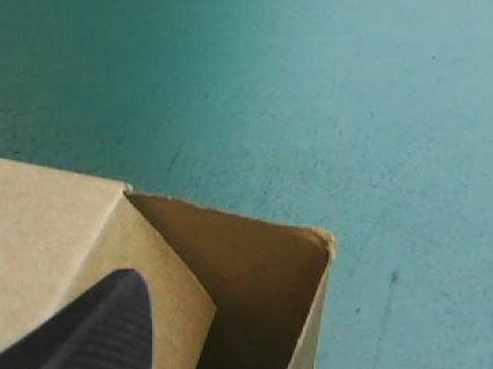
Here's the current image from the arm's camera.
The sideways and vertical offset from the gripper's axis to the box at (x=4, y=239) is 13 centimetres to the left and 6 centimetres down.
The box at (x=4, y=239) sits 20 centimetres from the gripper's fingertips.
